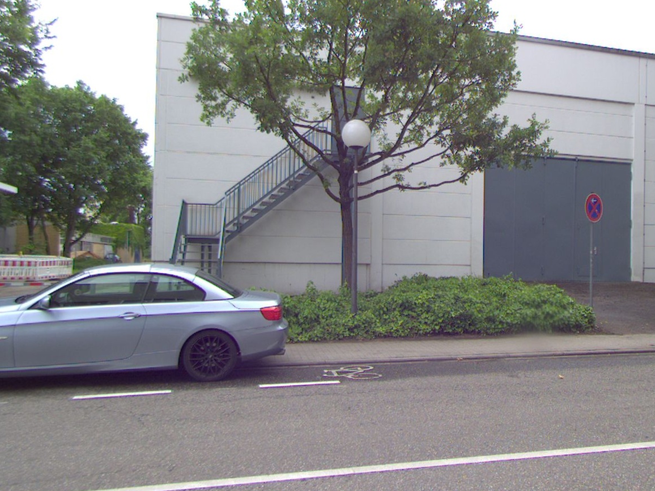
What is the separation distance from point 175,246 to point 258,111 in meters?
5.28

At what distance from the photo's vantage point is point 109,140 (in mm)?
43354

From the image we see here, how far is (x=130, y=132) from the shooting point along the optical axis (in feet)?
156

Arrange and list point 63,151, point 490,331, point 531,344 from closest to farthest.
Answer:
point 531,344 < point 490,331 < point 63,151

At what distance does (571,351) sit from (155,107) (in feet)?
42.0

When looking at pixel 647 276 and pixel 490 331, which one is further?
pixel 647 276

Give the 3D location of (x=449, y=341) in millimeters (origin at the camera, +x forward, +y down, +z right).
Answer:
(9466, 1595, 2115)

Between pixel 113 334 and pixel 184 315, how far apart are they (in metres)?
0.81

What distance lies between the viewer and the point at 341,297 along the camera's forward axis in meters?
11.8

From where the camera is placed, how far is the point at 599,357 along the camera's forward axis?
8.29 meters

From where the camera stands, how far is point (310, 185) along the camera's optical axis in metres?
17.0

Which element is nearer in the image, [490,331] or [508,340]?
[508,340]

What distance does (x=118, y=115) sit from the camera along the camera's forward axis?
144ft

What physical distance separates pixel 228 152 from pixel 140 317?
33.6ft

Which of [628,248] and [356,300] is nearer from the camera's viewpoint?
[356,300]

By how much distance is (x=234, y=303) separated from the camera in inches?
288

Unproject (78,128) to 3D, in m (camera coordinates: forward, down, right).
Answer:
(43.11, -8.20, -17.94)

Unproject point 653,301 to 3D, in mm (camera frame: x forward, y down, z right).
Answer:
(13808, 1421, 8579)

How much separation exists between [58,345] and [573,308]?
30.8ft

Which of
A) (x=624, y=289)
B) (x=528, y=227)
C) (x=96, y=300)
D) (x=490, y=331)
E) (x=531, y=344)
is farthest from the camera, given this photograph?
(x=528, y=227)

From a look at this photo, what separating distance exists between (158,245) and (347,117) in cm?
806

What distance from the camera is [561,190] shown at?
731 inches

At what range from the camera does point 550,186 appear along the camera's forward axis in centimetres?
1854
